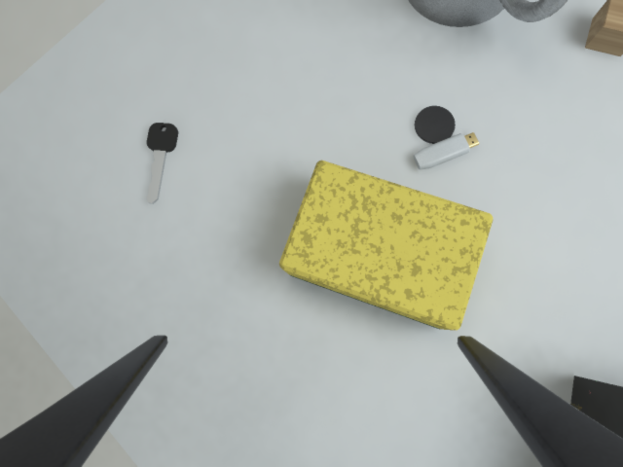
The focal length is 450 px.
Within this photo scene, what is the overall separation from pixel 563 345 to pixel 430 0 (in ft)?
0.694

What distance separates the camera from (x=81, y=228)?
0.909 feet

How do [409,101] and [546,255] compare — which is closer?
[546,255]

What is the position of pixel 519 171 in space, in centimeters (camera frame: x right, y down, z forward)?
(12.1, -3.6, 26.3)

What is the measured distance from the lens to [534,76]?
273 millimetres

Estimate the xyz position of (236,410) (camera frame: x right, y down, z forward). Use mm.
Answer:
(-42, 97, 250)

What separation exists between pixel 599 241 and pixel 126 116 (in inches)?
11.50

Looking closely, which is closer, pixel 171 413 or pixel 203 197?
pixel 171 413

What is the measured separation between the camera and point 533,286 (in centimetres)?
25.0

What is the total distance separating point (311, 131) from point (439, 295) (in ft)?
0.415

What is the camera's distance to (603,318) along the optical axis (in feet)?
0.802

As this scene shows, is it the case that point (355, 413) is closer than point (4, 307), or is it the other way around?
point (355, 413)

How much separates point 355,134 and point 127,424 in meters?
0.213

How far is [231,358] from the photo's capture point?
0.255 metres

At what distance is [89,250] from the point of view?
274 millimetres

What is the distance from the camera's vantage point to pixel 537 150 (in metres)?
0.265

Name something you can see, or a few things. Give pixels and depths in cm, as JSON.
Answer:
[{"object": "sponge", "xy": [387, 245], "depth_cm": 22.2}, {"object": "block", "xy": [607, 29], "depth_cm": 25.5}, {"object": "plug", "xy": [445, 151], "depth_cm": 26.2}, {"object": "key", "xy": [160, 149], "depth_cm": 28.0}, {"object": "coin", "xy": [434, 124], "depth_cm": 27.0}]

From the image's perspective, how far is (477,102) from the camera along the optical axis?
0.273m
